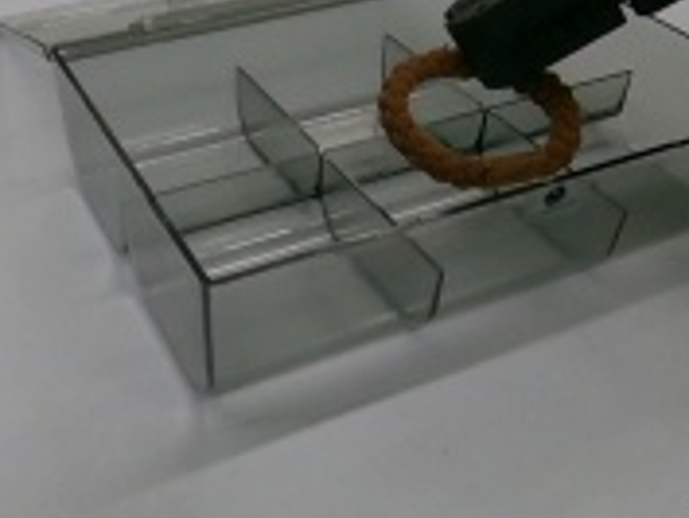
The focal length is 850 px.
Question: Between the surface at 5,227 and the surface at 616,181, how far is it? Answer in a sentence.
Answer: The segment joining the surface at 616,181 and the surface at 5,227 has a length of 17.6 cm.

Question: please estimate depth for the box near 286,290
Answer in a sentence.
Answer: From where the picture was taken, the box near 286,290 is about 18.7 cm away.

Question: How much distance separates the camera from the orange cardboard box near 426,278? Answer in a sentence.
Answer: I can't tell, because I don't see any orange cardboard box.

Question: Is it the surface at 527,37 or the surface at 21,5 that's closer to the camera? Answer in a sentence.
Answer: In this photo, of the surface at 527,37 and the surface at 21,5, the one closer to the camera is the surface at 527,37.

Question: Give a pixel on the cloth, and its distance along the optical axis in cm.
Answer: I'd need a view that shows the cloth, and this one doesn't.

